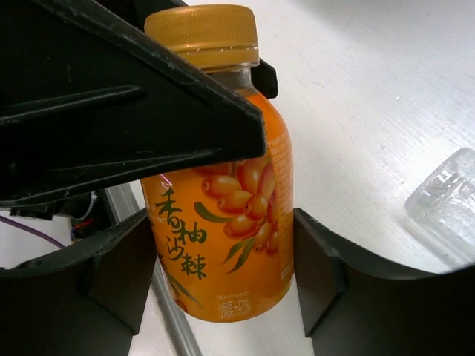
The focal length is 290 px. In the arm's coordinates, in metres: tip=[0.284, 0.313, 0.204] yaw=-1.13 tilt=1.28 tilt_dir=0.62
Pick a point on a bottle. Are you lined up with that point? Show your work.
Bottle: at (221, 218)
Spot straight below the gripper: (225, 214)
Offset right in the image ≈ 0.019 m
Offset up in the image ≈ -0.010 m
Image right, in the arm's axes = (cos(yaw), sin(yaw)) = (cos(-1.13), sin(-1.13)) = (0.427, -0.904)
Image up, in the arm's axes = (-sin(yaw), cos(yaw)) = (0.904, 0.427)
Move = offset right · image right + offset up · image up = 0.019 · (0.427, -0.904) + (-0.010) · (0.904, 0.427) = (-0.001, -0.021) m
Goal = tip + move = (0.284, 0.313) + (-0.001, -0.021) = (0.283, 0.292) m
Length of the move = √((-0.001)² + (-0.021)²) = 0.021 m
Lined up (within 0.02 m)? 0.021 ≥ 0.02, so no
